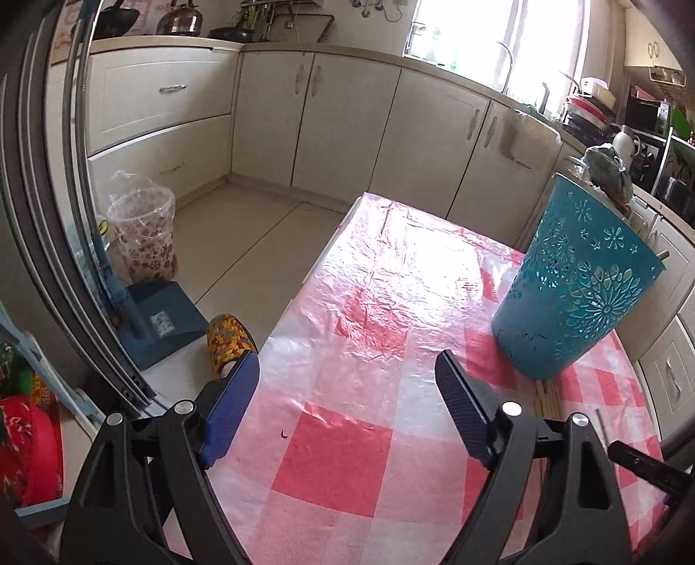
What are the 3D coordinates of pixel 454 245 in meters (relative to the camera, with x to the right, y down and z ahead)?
(0.150, -0.051, 0.342)

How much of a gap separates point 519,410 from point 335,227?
116.1cm

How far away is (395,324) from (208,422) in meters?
0.167

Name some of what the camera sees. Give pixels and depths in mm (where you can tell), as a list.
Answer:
- teal cut-out holder (578, 278)
- blue dustpan (161, 322): 609 mm
- pink checked tablecloth (348, 456): 124 mm
- lined bin (143, 235): 565 mm
- patterned slipper (228, 343): 528 mm

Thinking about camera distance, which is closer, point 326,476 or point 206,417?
point 206,417

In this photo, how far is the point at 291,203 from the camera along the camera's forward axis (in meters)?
1.273

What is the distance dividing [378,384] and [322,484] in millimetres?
76

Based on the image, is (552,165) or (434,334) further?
(552,165)

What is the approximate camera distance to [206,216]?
105.5 cm

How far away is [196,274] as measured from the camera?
2.645 feet

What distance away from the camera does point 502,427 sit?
0.063 meters

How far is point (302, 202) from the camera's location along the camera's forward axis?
1301 millimetres

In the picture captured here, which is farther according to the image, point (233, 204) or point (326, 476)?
point (233, 204)

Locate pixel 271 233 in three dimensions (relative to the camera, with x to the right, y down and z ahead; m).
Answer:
(-0.304, -0.201, 1.058)

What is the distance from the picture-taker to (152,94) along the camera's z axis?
1.866 feet

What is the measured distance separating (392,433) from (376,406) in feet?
0.068

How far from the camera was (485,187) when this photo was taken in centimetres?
101.5

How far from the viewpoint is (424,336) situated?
0.207 metres
